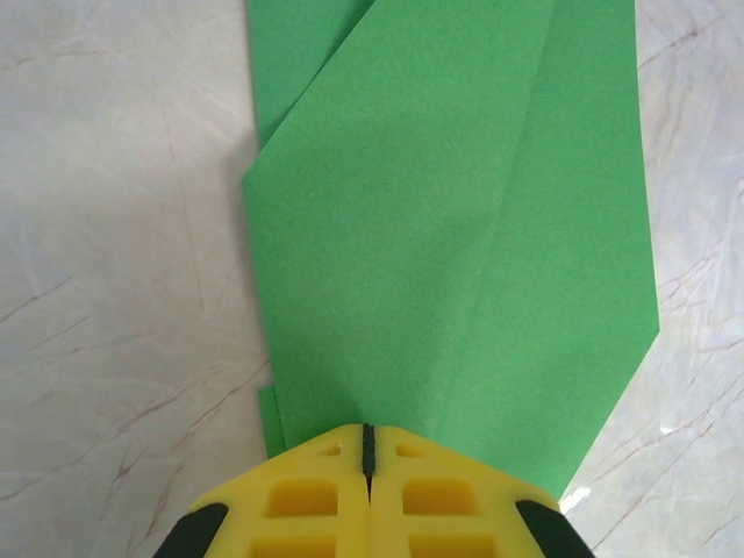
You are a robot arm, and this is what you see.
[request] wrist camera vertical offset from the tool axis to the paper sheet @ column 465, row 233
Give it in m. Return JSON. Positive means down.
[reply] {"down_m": -0.038}
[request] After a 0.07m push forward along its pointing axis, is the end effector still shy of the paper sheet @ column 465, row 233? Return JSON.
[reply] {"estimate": false}
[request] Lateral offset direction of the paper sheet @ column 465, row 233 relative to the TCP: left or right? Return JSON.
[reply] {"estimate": "right"}
